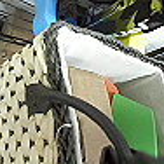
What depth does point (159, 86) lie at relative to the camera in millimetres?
418

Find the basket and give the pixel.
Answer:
(30,126)

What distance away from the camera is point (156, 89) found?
42.2 centimetres

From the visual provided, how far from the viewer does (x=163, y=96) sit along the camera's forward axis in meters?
0.410

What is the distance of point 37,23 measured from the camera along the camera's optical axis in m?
0.422

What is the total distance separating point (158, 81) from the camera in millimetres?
422

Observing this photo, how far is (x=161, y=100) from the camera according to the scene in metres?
0.411

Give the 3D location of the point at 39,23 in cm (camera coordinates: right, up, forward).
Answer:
(-11.1, 15.3, 41.6)

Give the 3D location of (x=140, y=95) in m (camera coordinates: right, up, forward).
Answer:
(0.168, -0.038, 0.444)

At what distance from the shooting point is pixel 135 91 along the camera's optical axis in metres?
0.453

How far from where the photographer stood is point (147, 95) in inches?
17.08
